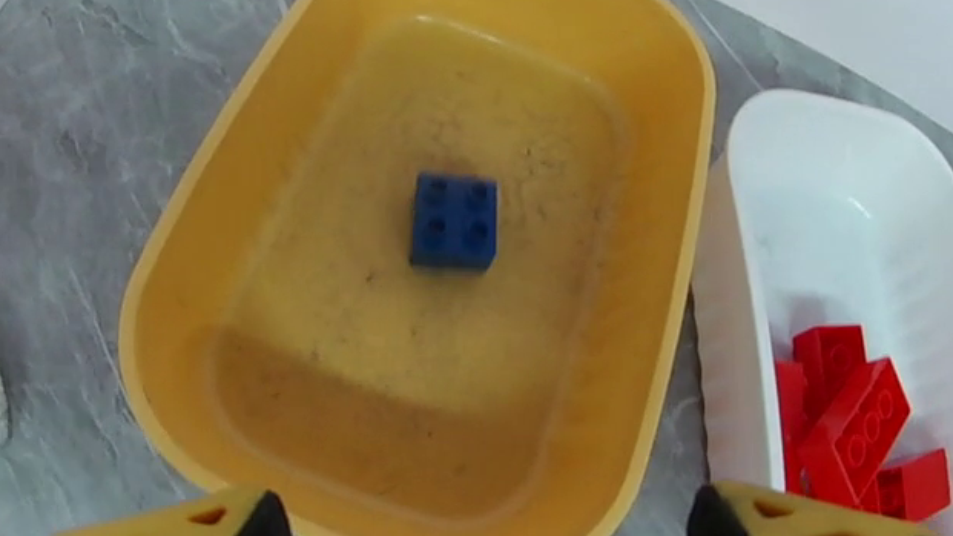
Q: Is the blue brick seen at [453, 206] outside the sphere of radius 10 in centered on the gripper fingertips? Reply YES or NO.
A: NO
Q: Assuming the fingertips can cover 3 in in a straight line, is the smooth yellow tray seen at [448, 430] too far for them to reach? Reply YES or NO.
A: YES
